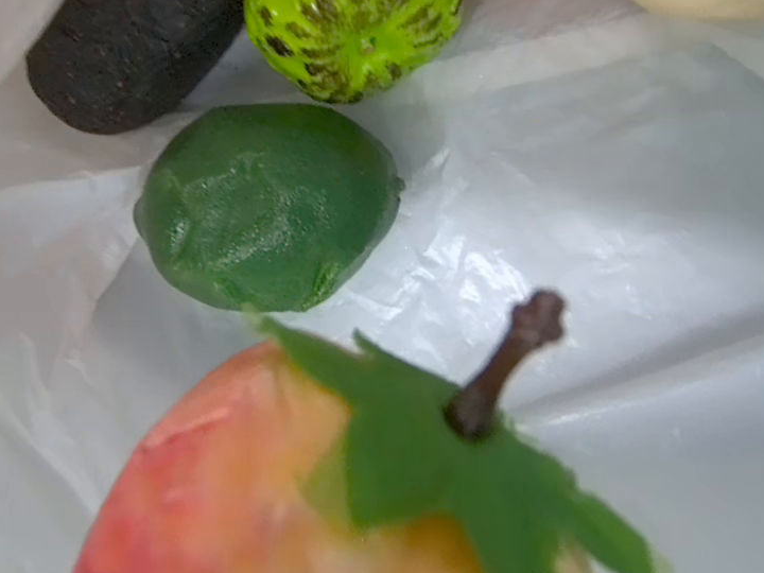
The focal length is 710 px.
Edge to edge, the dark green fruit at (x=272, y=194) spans 6.7 centimeters.
